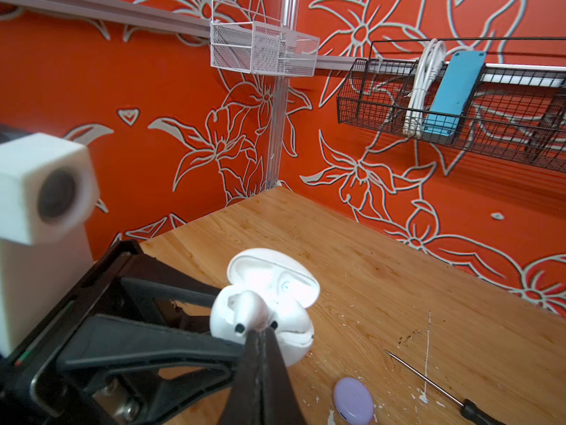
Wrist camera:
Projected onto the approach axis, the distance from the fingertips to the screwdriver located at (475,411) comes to 97 mm.
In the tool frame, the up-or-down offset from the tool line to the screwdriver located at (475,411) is 271 mm down.
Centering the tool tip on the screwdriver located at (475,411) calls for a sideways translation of 277 mm to the right.
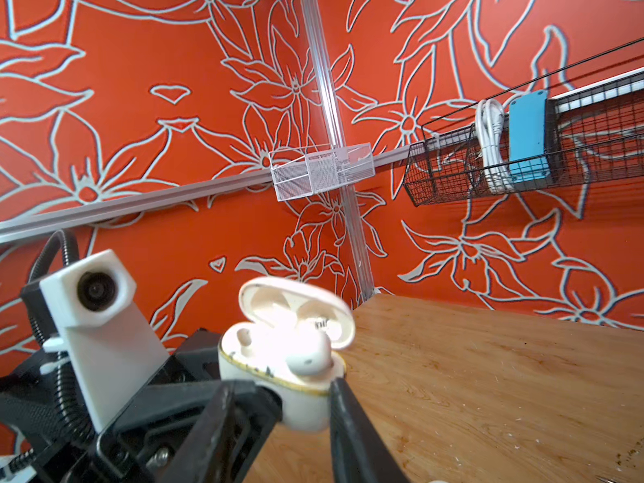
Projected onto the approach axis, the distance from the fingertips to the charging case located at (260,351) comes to 18 mm.
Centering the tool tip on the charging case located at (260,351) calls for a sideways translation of 8 mm to the left.
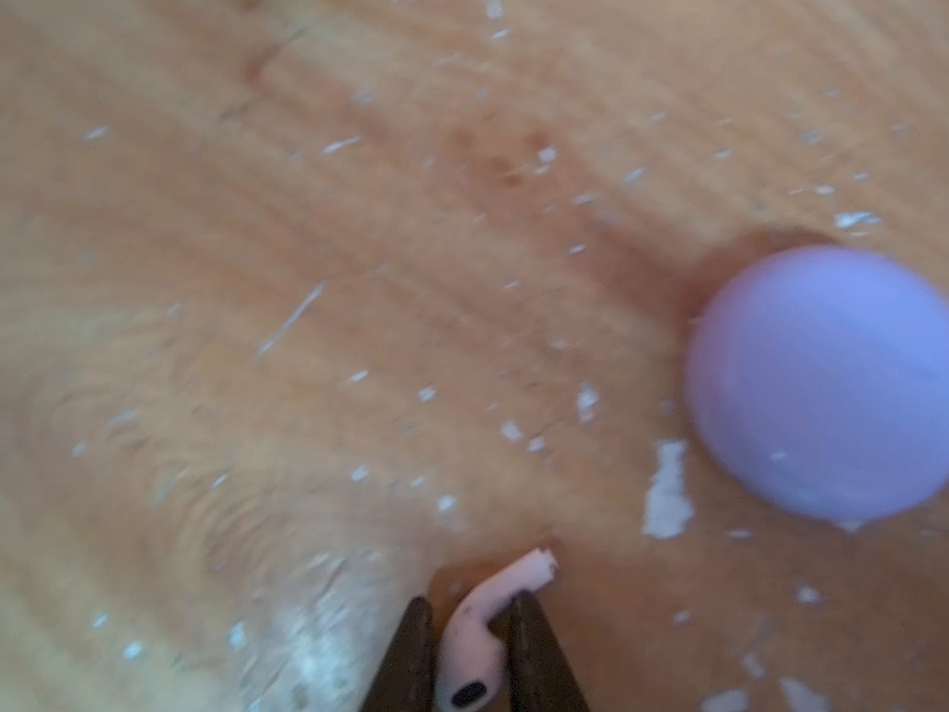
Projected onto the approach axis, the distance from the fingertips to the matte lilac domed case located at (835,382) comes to 11 mm.
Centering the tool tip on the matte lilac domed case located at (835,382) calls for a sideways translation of 67 mm to the right.
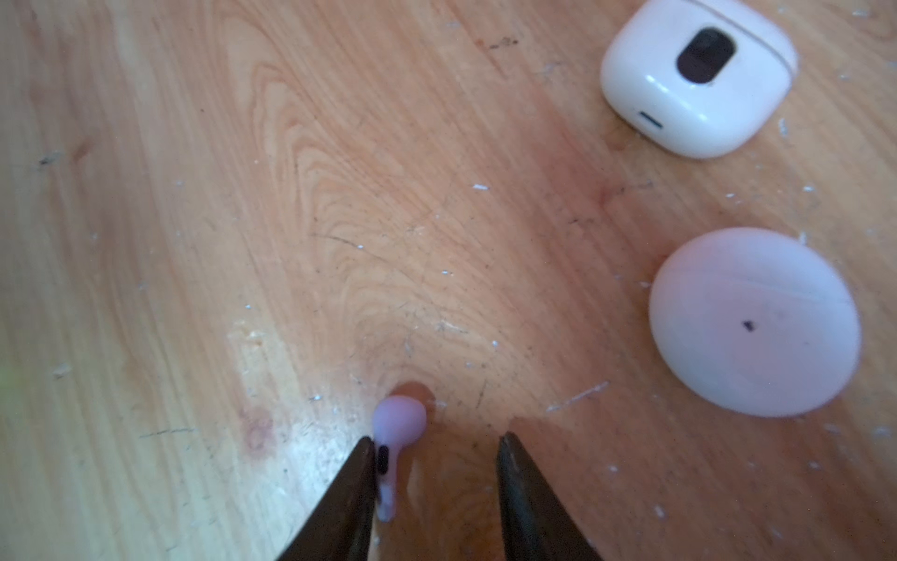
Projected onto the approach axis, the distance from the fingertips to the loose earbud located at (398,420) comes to 6 mm.
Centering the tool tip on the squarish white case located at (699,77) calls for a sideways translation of 81 mm to the right.
